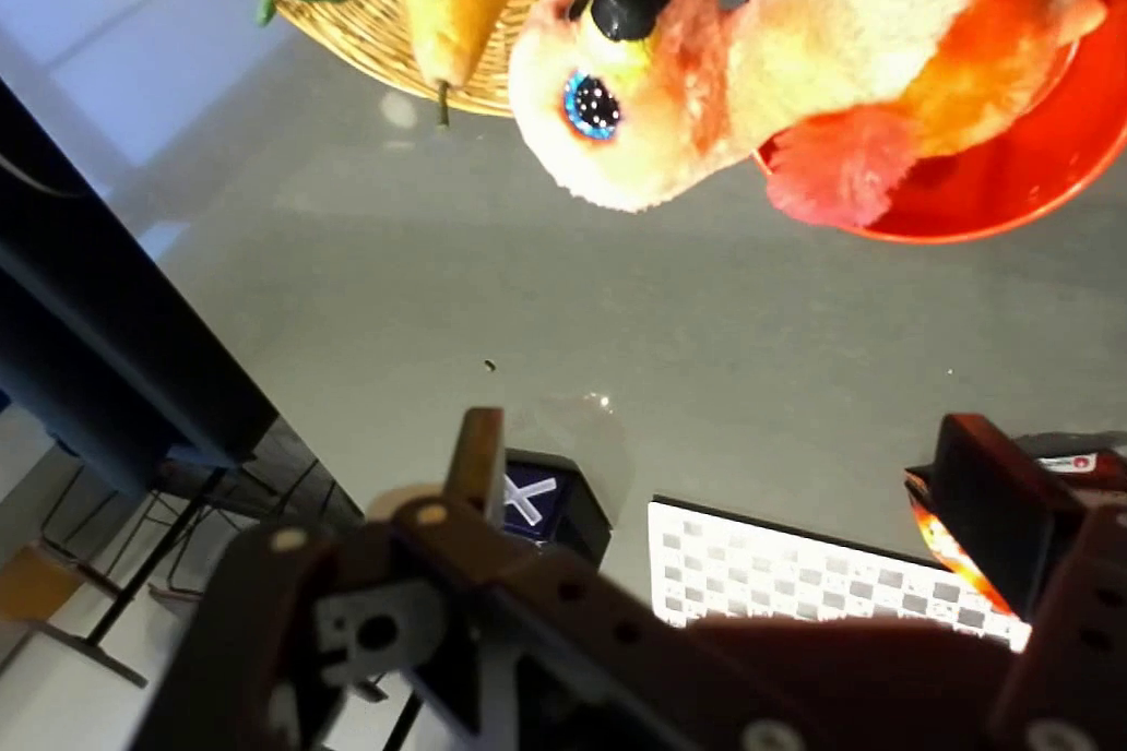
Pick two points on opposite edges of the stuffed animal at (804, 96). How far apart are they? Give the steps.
Actual span ≈ 16.5 cm
Endpoints: (510, 96), (1036, 96)
Apparent span = 1036 - 510 = 526 px
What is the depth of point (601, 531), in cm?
78.7
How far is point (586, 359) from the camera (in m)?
0.603
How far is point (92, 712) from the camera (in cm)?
388.6
